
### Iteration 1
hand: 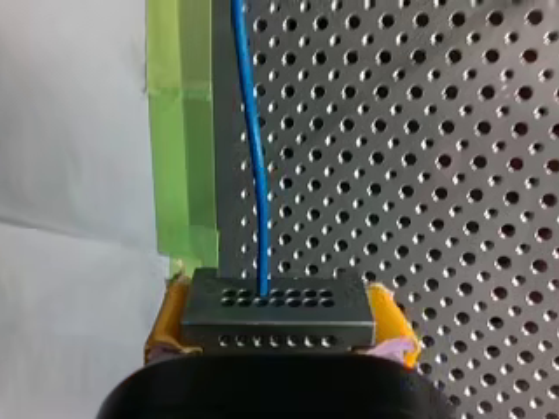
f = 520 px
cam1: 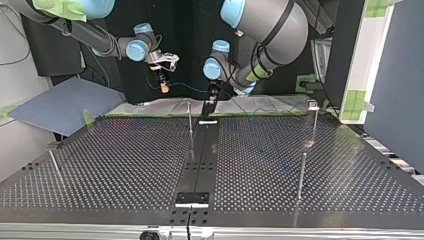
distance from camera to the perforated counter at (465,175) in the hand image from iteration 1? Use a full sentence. Looking through the camera, the perforated counter at (465,175) in the hand image from iteration 1 is about 324 millimeters away.
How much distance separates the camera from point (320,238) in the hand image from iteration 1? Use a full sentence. The estimated depth of point (320,238) in the hand image from iteration 1 from the camera is 362 millimeters.

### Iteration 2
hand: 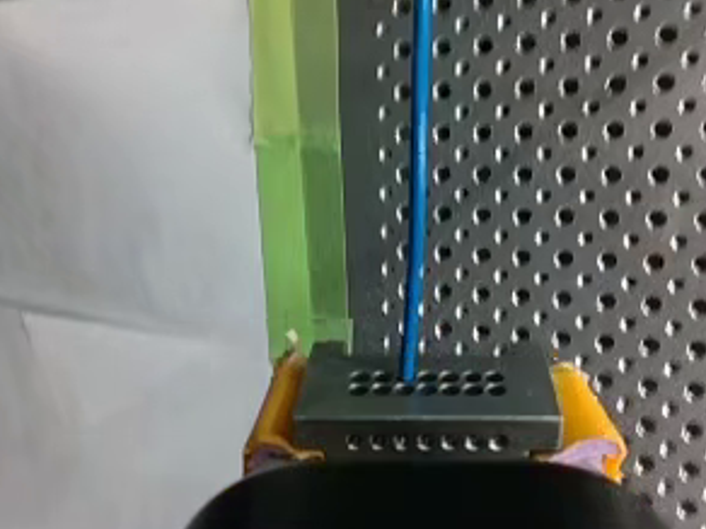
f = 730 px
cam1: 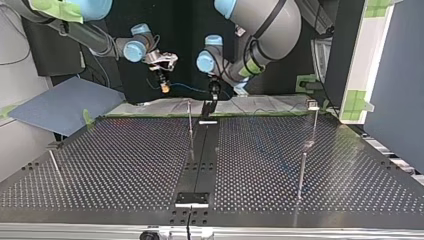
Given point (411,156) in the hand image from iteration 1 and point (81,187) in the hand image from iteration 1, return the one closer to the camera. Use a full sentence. Comparing point (411,156) in the hand image from iteration 1 with point (81,187) in the hand image from iteration 1, the nearer to the camera is point (411,156) in the hand image from iteration 1.
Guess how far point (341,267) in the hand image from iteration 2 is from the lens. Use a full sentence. The distance between the lens and point (341,267) in the hand image from iteration 2 is 387 millimeters.
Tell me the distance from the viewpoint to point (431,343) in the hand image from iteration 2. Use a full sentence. The camera depth at point (431,343) in the hand image from iteration 2 is 375 millimeters.
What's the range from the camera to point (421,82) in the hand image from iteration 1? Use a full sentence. Looking through the camera, point (421,82) in the hand image from iteration 1 is about 321 millimeters away.
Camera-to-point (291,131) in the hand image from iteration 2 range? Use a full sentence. The camera sees point (291,131) in the hand image from iteration 2 at a depth of 386 millimeters.
